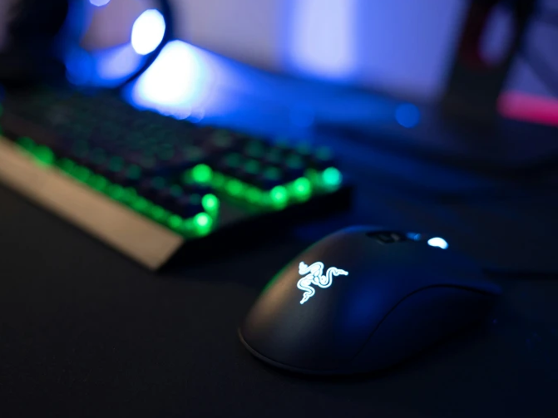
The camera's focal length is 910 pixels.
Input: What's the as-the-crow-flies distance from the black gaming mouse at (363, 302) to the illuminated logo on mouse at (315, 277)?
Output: 2.8 centimeters
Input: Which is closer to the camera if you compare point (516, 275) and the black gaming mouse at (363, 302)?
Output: the black gaming mouse at (363, 302)
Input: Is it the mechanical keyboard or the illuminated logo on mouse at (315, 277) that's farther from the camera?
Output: the mechanical keyboard
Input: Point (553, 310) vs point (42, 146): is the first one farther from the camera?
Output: no
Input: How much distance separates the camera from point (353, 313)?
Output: 42.4 centimeters
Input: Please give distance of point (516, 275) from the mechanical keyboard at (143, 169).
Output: 24.1 centimeters
